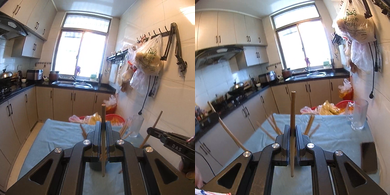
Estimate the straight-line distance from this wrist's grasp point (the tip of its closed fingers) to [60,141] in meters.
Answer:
0.43

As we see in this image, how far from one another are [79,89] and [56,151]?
1471 mm

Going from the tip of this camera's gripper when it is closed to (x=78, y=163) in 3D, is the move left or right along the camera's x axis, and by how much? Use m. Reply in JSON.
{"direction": "left", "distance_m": 0.022}

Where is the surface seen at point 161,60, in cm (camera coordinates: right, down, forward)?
(47.4, -28.5, 53.2)

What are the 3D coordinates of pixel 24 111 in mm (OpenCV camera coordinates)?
(-1087, 200, 1041)

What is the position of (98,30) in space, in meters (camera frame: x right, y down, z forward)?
(-0.006, -1.629, 1.796)

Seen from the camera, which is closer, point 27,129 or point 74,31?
point 27,129

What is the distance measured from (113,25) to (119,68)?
130.0 cm

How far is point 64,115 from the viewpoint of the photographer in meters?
1.60

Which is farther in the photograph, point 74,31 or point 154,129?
point 74,31

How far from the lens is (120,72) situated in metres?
1.28

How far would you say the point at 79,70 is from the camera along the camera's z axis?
172.8cm

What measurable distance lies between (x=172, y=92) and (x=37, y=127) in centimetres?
195.9

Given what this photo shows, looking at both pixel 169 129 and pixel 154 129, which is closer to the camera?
pixel 154 129

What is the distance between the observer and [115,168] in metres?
0.33

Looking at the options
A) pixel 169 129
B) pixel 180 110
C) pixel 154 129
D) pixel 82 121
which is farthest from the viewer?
pixel 82 121

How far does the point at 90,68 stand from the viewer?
2.03 metres

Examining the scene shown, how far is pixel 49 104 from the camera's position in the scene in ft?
4.92

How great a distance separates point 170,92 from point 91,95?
4.011 ft

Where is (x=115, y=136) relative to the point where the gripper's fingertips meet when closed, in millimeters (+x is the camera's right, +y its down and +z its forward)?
(10, 3, -40)

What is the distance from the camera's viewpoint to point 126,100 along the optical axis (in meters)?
1.16

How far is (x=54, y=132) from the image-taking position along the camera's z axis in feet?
1.64

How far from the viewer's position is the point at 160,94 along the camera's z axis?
59.7cm

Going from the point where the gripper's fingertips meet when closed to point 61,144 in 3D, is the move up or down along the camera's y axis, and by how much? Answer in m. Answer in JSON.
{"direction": "down", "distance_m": 0.210}

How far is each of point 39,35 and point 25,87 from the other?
3.427 feet

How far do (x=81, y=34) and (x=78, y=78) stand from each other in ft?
3.54

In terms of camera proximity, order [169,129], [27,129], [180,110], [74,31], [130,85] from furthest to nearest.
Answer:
[74,31] → [27,129] → [130,85] → [169,129] → [180,110]
